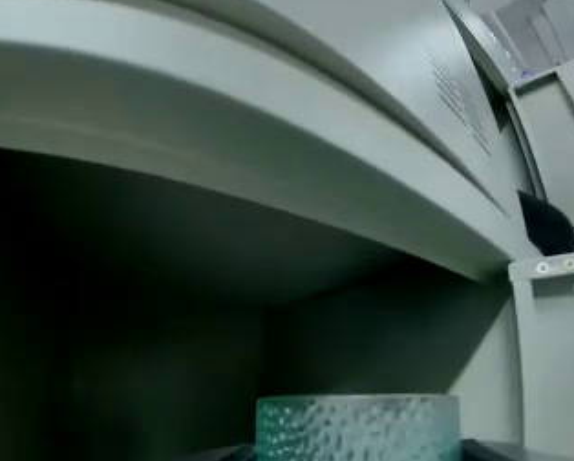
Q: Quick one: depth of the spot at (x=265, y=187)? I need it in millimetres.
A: about 81 mm
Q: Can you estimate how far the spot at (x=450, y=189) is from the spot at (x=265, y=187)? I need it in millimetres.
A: about 72 mm
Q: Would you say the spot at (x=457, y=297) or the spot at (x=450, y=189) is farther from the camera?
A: the spot at (x=457, y=297)
